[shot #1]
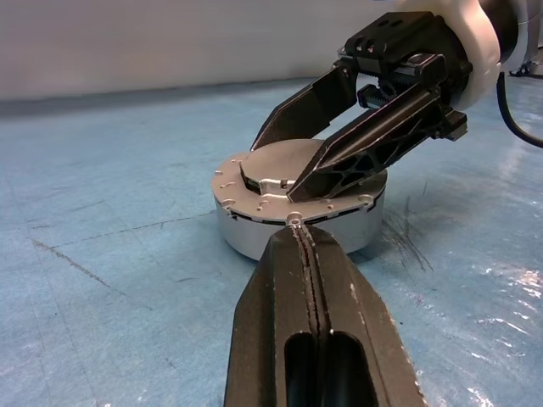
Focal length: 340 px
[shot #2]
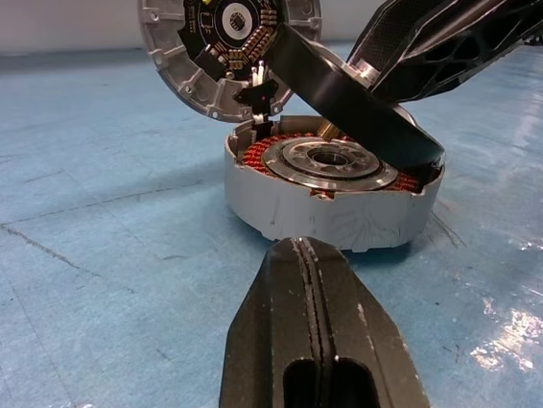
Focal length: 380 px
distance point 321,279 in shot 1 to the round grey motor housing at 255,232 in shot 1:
9 cm
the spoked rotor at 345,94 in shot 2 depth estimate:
14 cm
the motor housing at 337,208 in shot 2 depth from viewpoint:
14 cm
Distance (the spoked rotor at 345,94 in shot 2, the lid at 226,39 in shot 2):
8 cm
